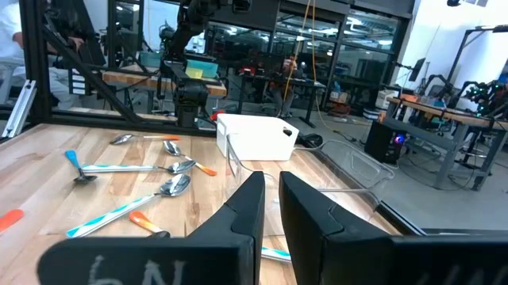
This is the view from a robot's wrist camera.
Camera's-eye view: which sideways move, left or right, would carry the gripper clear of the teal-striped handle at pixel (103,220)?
right
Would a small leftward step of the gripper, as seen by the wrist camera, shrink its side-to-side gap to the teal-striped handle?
yes
